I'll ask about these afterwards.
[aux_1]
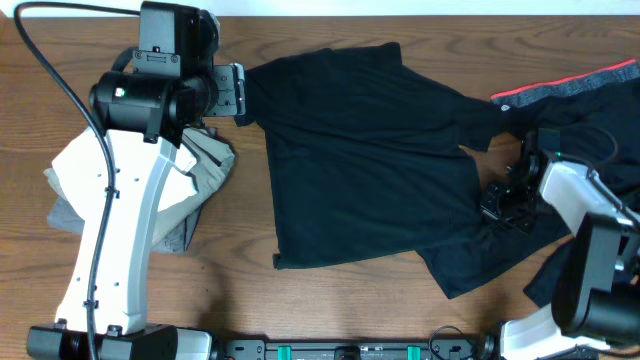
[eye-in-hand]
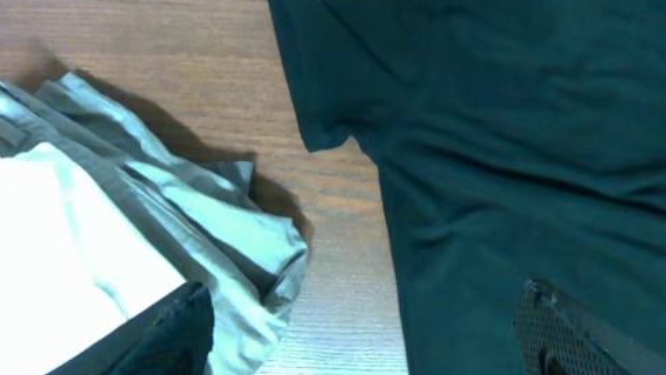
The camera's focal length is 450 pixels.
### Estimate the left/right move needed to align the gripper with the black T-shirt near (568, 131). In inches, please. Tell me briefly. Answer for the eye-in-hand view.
Something like 7.2 in right.

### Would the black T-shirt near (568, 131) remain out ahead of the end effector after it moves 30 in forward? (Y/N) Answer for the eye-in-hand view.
N

